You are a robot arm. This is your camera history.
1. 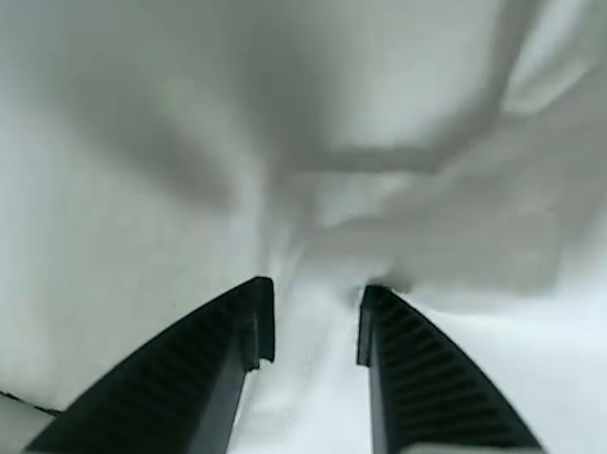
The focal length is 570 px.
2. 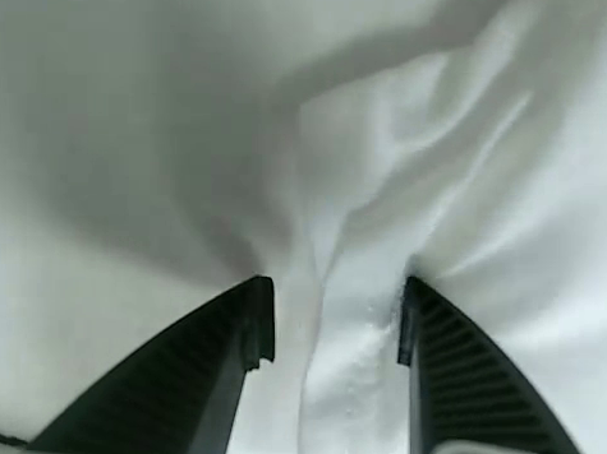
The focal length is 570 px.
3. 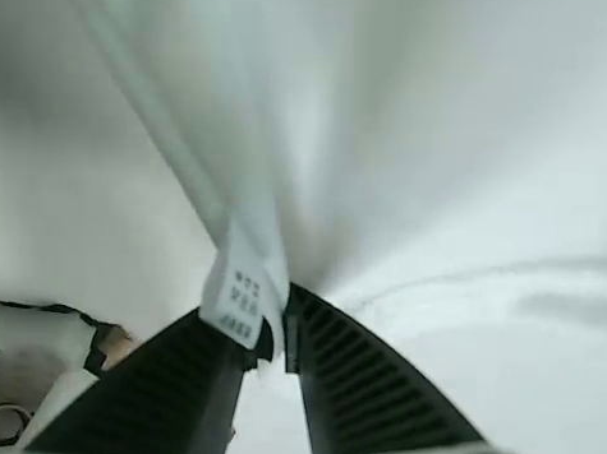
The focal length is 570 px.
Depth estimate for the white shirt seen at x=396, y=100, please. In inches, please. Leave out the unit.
4.6
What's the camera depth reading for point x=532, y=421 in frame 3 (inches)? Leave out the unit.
6.8
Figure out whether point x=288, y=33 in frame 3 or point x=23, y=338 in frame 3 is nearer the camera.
point x=288, y=33 in frame 3
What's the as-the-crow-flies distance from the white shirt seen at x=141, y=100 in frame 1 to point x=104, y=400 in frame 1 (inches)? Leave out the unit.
2.3
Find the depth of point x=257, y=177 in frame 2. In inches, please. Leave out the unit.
4.7
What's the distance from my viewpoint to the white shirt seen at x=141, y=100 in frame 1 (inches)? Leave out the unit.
4.5
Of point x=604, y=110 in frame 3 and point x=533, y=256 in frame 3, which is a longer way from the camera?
point x=533, y=256 in frame 3
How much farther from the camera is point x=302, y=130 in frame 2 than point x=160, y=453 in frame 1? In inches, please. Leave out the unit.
1.3
